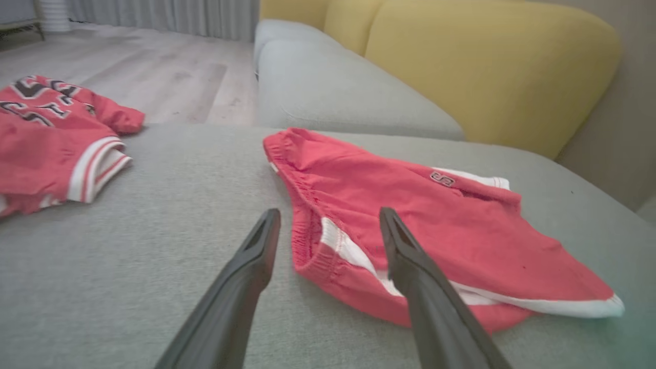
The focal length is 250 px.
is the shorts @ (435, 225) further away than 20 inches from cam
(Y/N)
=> N
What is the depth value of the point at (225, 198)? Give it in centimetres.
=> Its depth is about 24.4 centimetres.
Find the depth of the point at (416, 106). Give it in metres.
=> Looks like 0.718 metres.
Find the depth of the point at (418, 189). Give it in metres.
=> Roughly 0.245 metres.
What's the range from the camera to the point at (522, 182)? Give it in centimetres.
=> The point at (522, 182) sits about 39.4 centimetres away.
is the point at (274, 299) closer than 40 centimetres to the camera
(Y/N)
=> Y
